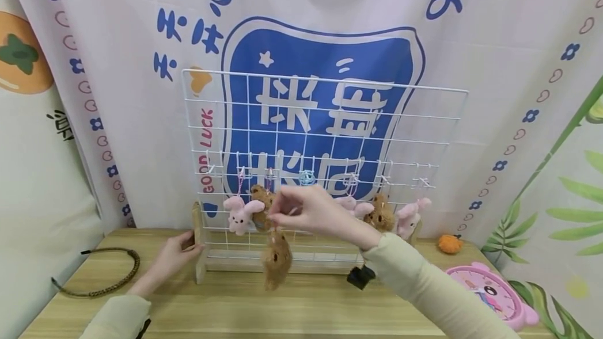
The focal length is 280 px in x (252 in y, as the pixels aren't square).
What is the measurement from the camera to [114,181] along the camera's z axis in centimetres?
69.0

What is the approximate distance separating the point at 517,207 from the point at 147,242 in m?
0.926

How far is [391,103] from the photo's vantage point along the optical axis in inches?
23.13

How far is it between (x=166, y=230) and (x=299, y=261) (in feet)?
1.243

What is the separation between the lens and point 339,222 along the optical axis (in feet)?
1.170

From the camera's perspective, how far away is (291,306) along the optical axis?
0.561 m

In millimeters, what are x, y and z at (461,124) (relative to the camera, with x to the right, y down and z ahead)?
(343, -107, 608)

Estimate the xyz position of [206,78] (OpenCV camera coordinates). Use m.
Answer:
(-0.179, -0.191, 0.526)

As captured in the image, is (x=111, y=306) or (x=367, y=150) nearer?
(x=111, y=306)

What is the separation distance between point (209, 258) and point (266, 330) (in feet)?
0.703

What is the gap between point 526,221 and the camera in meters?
0.667

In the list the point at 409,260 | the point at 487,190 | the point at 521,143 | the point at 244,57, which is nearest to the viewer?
the point at 409,260

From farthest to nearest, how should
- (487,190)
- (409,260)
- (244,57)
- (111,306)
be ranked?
(487,190) → (244,57) → (111,306) → (409,260)

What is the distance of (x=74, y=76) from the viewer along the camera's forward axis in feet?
1.819

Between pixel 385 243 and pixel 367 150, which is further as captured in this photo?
pixel 367 150

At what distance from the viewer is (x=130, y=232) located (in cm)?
72.0

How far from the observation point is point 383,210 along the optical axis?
0.507 m

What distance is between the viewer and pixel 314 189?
373 mm

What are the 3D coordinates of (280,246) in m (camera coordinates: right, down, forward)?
(-0.032, 0.132, 0.419)

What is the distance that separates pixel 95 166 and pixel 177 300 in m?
0.385

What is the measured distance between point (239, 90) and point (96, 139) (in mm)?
365

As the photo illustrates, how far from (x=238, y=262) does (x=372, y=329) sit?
316 millimetres
